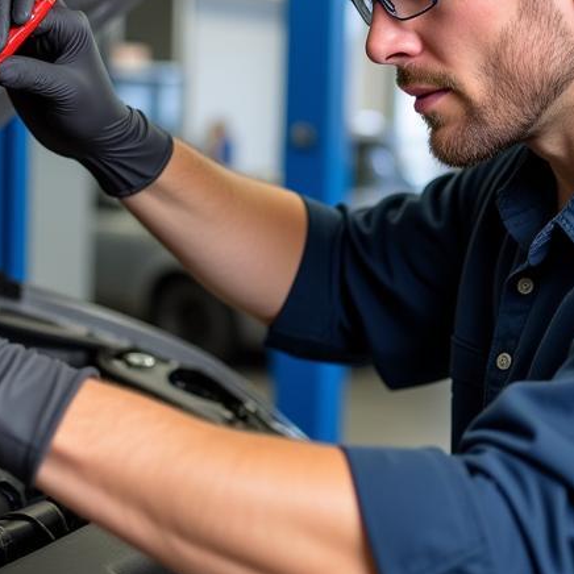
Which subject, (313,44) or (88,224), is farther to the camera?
(88,224)

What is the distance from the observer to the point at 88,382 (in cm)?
106

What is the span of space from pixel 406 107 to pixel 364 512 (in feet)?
49.1

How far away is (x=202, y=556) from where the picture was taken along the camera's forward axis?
1.02 meters

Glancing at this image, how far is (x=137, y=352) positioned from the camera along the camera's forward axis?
2067 millimetres

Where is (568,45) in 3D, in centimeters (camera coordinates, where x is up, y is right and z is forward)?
(23, 27, 138)

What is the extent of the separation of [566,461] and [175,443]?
27 centimetres

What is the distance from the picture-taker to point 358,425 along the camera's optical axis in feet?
19.7

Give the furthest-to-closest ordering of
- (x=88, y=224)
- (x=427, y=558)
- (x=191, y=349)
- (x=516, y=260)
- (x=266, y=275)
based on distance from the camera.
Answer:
(x=88, y=224)
(x=191, y=349)
(x=266, y=275)
(x=516, y=260)
(x=427, y=558)

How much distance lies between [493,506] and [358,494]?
0.30 ft

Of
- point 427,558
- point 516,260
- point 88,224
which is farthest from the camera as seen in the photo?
point 88,224

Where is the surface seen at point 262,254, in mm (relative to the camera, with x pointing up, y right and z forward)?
(42, -32, 1865)

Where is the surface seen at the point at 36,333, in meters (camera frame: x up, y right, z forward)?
(-0.06, -0.35, 2.00)

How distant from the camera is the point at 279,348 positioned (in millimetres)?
1900

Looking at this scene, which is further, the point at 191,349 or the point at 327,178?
the point at 327,178

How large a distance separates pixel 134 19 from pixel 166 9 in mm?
360

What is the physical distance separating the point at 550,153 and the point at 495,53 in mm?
158

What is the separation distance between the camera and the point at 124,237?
7153 millimetres

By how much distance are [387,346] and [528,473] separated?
0.86m

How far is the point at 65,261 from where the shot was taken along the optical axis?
5.31m

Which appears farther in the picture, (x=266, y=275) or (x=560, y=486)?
(x=266, y=275)

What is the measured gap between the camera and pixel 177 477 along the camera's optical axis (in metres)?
1.01

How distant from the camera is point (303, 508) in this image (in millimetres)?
988
